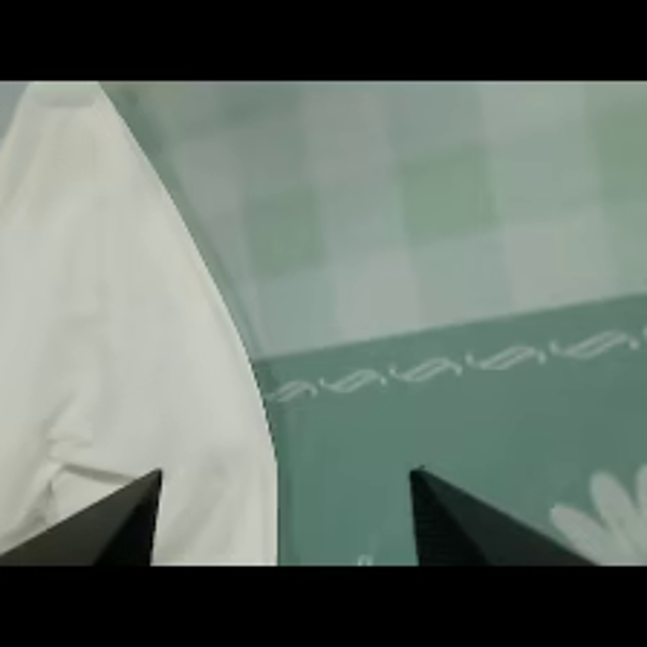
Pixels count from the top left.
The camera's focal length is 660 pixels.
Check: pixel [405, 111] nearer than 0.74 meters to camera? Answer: Yep
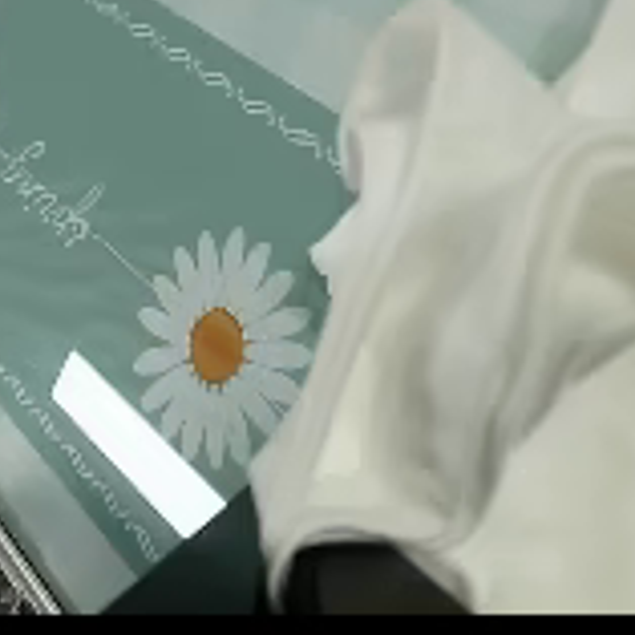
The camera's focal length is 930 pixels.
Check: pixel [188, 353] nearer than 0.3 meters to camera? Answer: Nope
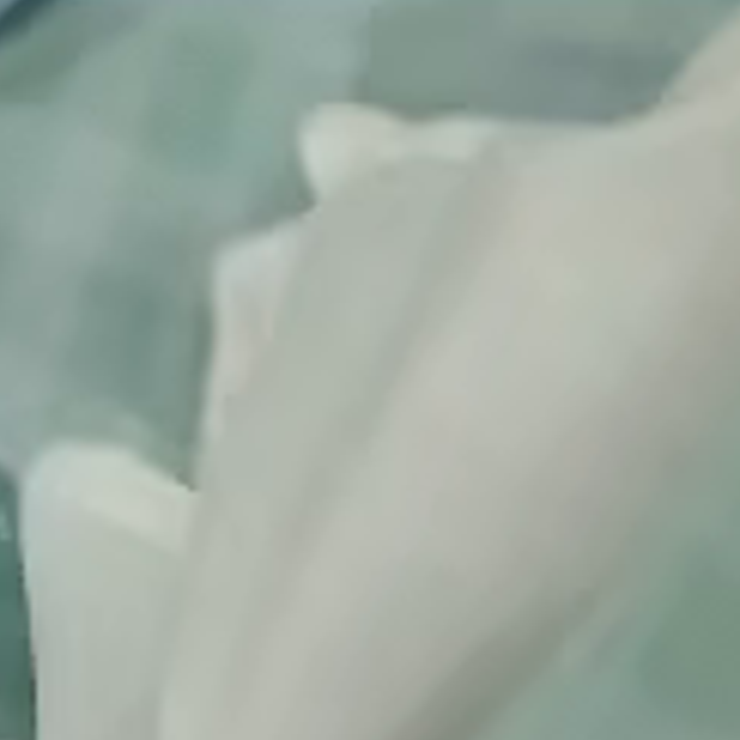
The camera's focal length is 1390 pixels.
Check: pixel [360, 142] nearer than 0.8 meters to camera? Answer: Yep
